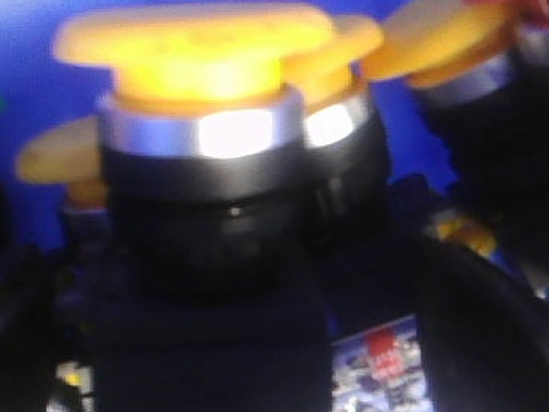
How far from the spot at pixel (378, 63) is the spot at pixel (30, 155) in inches?

2.5 in

How far from the camera would you say the spot at pixel (30, 155) is in inches?

5.0 in

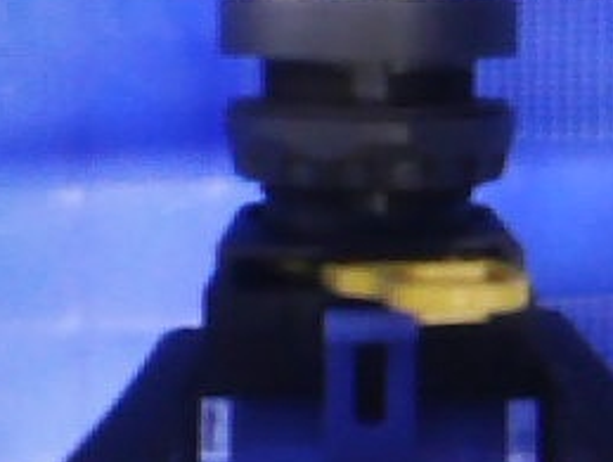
How far from the spot at pixel (105, 242) is the spot at pixel (389, 377) in inches?

3.5 in

How far from the camera would you say the spot at pixel (427, 434) is in inches?

3.7 in

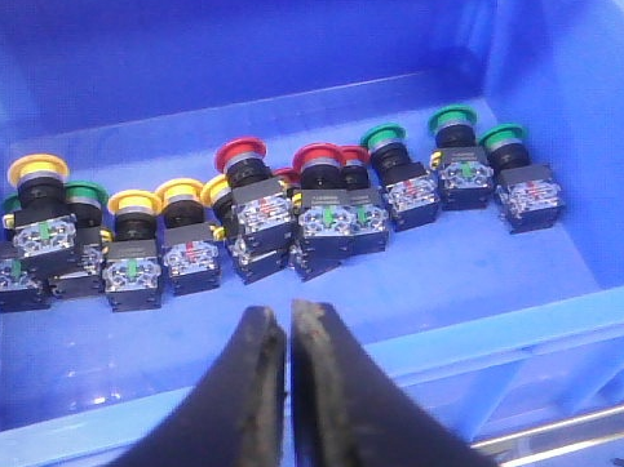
How far from the spot at pixel (278, 401) is the spot at pixel (295, 278) in inches?

12.9 in

How far from the camera would you say the spot at pixel (526, 412) is in inches?

15.2 in

